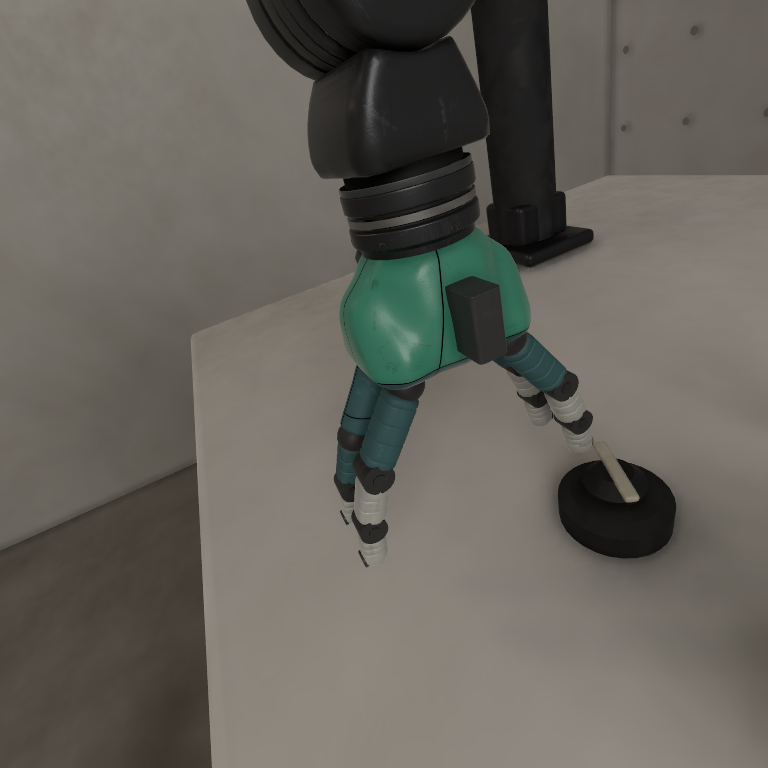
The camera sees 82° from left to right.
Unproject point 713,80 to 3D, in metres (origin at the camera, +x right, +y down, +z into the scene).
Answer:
(1.201, -1.106, 1.591)

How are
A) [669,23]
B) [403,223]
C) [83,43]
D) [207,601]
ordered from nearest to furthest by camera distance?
[403,223]
[207,601]
[83,43]
[669,23]

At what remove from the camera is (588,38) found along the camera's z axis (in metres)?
1.824

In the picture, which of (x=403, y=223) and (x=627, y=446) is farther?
(x=627, y=446)

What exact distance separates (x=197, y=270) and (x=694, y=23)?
2.008 meters

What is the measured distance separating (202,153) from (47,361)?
90.4 centimetres

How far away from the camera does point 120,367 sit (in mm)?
1633

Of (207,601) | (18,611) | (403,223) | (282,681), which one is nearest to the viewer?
(403,223)

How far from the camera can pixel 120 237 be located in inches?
57.95

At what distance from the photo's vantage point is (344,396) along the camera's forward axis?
525 mm

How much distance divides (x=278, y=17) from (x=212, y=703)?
0.351 metres

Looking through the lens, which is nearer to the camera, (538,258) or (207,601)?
(207,601)

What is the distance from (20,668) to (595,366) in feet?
5.592

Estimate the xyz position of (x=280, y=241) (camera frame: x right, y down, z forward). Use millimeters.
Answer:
(-397, -547, 1674)

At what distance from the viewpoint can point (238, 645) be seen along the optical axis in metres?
0.290

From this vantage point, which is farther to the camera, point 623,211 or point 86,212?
point 86,212

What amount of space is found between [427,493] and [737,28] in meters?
2.054

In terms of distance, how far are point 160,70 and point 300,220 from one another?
1.962 ft

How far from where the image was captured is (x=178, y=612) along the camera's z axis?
127.2 cm

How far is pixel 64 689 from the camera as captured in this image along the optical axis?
3.798 ft

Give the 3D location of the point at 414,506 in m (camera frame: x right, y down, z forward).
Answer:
(0.025, 0.099, 0.353)

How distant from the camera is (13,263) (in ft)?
4.560

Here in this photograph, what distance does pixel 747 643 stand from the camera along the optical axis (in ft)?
0.727
